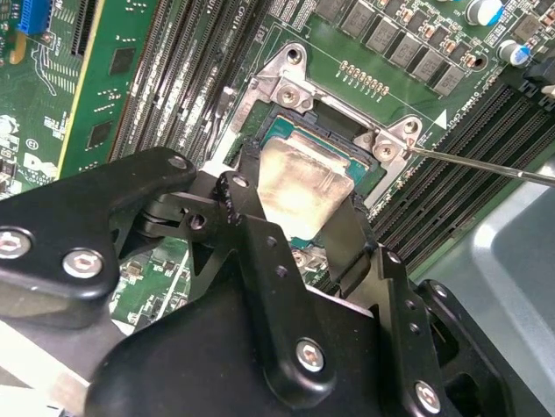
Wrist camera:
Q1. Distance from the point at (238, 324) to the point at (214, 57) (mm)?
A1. 100

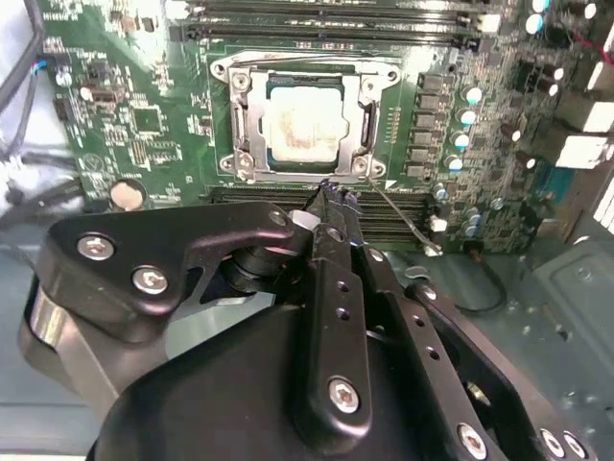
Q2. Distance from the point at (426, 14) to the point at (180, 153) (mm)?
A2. 156

